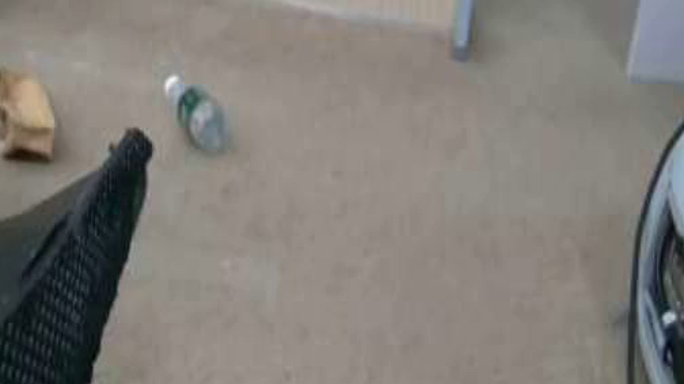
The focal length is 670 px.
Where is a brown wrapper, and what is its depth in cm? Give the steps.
Pixel: (19, 110)
Edge pixels: (23, 73), (23, 158)
Size in the image = 158 - 73 = 85 px
Physical size: about 12.9 cm
Depth = focal length * physical size / size in the image = 670 * 12.9 / 85 = 101.7 cm
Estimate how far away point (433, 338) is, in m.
0.794
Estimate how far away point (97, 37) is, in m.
1.320
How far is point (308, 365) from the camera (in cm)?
73.9
